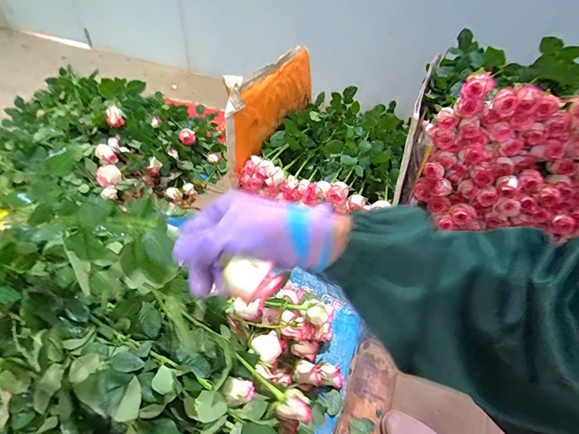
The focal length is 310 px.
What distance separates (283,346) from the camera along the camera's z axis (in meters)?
0.57

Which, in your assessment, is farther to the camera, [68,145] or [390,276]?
[68,145]

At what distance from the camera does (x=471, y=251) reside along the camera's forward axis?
25.1 centimetres

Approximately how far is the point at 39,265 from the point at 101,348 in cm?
25.3

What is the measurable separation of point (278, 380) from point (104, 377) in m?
0.28

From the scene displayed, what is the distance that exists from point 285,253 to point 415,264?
10.2cm

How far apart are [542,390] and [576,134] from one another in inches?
21.31

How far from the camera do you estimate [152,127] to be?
40.37 inches

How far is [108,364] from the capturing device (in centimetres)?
46.1

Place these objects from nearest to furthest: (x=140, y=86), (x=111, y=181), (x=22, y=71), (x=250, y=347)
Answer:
(x=250, y=347)
(x=111, y=181)
(x=140, y=86)
(x=22, y=71)

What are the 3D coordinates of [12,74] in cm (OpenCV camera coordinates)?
(-167.5, -86.1, 184.4)

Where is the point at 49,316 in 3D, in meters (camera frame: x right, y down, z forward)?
(-0.376, 0.156, 0.479)

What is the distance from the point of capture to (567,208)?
23.27 inches

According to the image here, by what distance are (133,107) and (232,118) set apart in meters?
0.54

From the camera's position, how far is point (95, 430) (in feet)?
1.49

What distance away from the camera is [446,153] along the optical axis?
647mm

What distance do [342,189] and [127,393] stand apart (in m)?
0.53

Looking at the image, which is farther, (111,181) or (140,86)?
(140,86)

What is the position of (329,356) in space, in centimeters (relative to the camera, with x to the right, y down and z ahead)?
(8.4, 29.4, 64.2)

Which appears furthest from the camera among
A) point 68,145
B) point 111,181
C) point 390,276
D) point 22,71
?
point 22,71

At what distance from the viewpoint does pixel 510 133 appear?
0.61m

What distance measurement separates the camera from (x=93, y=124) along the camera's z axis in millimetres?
917

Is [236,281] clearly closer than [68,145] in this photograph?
Yes
